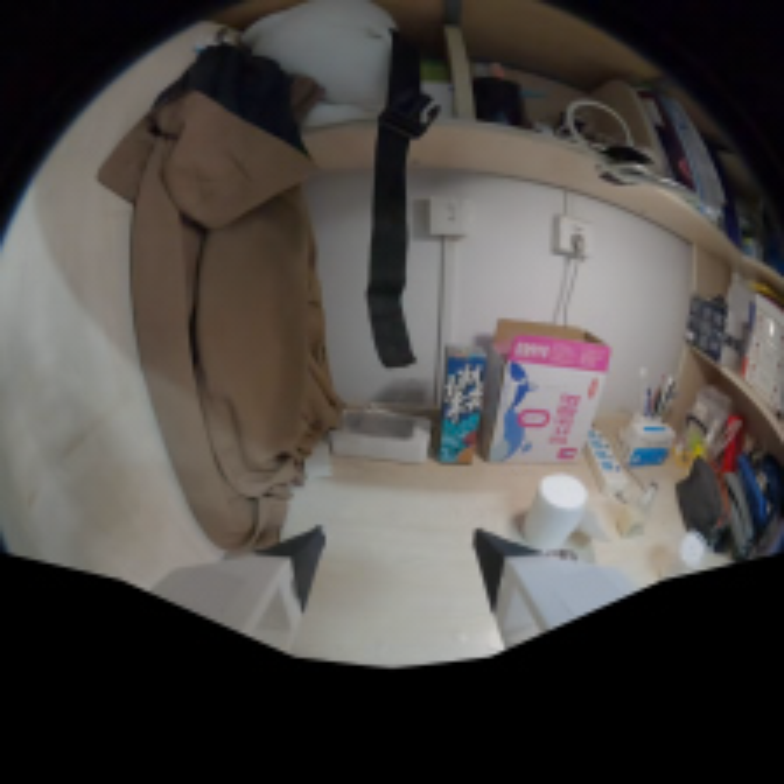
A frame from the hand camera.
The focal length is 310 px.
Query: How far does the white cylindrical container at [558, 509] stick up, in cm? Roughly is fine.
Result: around 11 centimetres
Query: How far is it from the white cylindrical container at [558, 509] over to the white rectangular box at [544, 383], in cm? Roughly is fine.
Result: around 24 centimetres
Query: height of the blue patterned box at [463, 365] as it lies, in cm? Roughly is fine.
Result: around 24 centimetres
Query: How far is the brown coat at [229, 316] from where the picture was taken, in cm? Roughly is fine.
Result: around 31 centimetres
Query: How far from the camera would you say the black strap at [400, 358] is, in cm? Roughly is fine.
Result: around 35 centimetres
